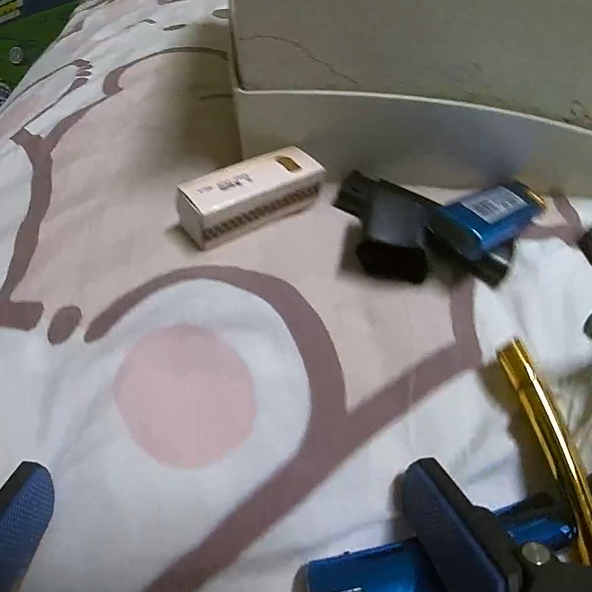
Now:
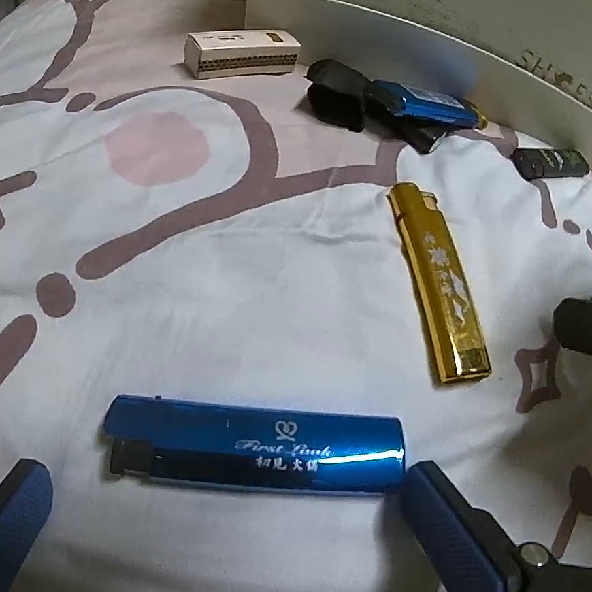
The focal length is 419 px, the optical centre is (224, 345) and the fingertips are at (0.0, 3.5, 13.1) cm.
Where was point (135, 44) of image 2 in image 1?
[111, 201]
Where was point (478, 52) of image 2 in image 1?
[527, 119]
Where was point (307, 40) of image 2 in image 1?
[328, 155]
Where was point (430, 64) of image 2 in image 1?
[475, 148]
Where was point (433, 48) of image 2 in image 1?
[477, 129]
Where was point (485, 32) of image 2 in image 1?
[530, 92]
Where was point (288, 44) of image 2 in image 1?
[308, 171]
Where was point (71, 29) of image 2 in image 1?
[28, 188]
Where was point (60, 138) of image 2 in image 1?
[52, 399]
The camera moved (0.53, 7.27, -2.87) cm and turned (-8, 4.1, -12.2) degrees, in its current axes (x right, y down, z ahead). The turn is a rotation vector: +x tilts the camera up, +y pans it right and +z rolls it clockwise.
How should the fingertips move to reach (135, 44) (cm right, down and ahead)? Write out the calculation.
Same point in image 1: (111, 201)
Lens distortion: too large to triangulate
Estimated depth ≈ 18.4 cm
Right of the camera ≈ -4.9 cm
Down from the camera ≈ -16.7 cm
Offset = (right, down, depth) - fingertips = (-4.9, -16.7, 18.4) - (0.0, 3.5, 13.1) = (-4.9, -20.2, 5.3) cm
Is that point where the fingertips would close? no
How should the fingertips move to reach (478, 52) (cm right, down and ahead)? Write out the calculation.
Same point in image 1: (527, 119)
Lens distortion: large, but it has little effect on this depth
Without the rotation = (527, 119) rotated by (8, -4.1, 12.2) degrees = (551, 123)
Parallax in x = 551 - 478 = 73 px
Pixels from centre = 551 - 224 = 327 px
Depth = (focal length · move right - pixels from centre · move ahead) / parallax = (419 · 0.53 - 327 · (-2.87)) / 73 = (222.07 - (-938.49)) / 73 = 1160.56 / 73 = 15.9 cm
Right of the camera ≈ 14.4 cm
Down from the camera ≈ -16.6 cm
Offset = (right, down, depth) - fingertips = (14.4, -16.6, 15.9) - (0.0, 3.5, 13.1) = (14.4, -20.1, 2.8) cm
Is that point where the fingertips would close? no
